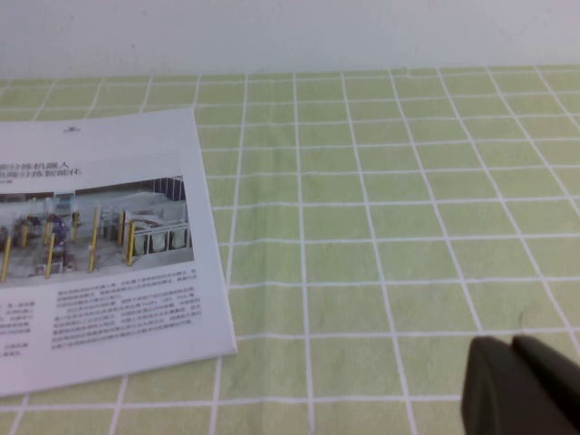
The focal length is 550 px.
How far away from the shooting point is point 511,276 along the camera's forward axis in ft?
1.123

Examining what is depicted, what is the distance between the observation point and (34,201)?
0.404 meters

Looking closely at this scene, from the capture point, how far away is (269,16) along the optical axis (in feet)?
1.718

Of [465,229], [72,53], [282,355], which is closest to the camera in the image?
[282,355]

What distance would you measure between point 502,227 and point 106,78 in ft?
1.320

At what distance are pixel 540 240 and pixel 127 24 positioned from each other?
0.412 meters

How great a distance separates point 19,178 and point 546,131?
1.408 feet

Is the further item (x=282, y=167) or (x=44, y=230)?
(x=282, y=167)

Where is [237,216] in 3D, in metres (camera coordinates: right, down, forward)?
(-0.036, -0.010, 0.390)

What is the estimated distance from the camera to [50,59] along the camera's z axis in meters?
0.552

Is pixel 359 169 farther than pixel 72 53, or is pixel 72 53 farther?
pixel 72 53

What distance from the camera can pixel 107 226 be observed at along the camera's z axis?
1.255 ft

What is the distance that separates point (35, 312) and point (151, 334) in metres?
0.073

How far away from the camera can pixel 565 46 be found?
1.793ft

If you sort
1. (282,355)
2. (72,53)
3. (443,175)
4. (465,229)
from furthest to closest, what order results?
(72,53) → (443,175) → (465,229) → (282,355)

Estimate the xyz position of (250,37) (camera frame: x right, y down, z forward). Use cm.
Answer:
(-3.7, -18.7, 53.7)

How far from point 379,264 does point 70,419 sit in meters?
0.196

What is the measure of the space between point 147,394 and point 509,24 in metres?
0.471

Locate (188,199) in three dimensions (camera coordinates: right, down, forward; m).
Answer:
(-0.074, -0.022, 0.403)

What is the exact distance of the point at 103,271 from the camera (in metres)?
0.349

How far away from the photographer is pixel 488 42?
54.3 centimetres

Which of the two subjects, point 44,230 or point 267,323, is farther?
point 44,230

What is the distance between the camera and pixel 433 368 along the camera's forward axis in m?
0.292
